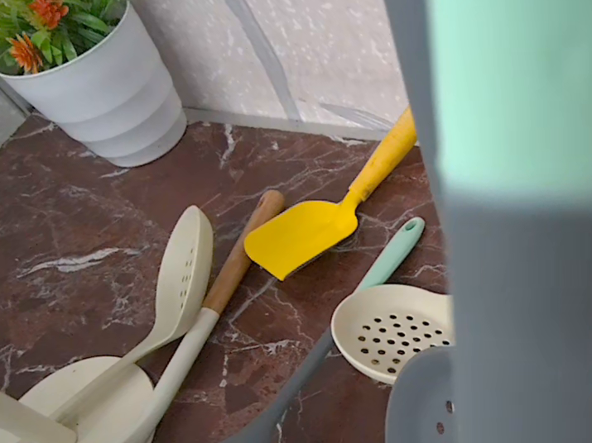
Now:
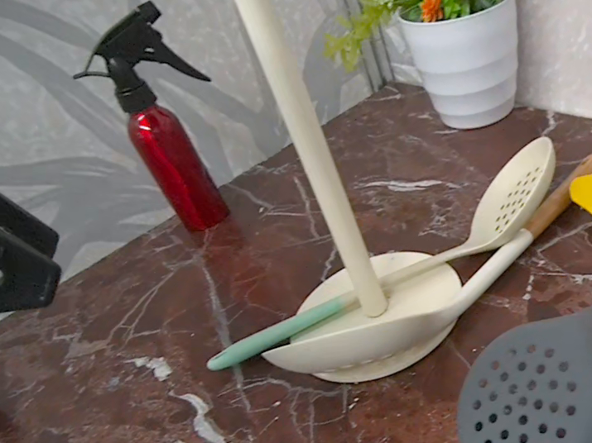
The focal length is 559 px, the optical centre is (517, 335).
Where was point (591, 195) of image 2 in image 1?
[268, 250]
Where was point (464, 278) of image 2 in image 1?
[154, 381]
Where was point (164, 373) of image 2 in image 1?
out of view
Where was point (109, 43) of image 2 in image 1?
out of view
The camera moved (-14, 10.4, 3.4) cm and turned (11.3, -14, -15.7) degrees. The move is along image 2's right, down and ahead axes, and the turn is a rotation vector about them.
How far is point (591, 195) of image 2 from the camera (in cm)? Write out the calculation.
In image 1: (268, 250)
Lens distortion: small, but non-square pixels can throw off triangulation
Depth ≈ 47.7 cm
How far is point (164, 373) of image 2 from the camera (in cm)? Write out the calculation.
In image 1: out of view, so can't triangulate
Depth ≈ 44.5 cm
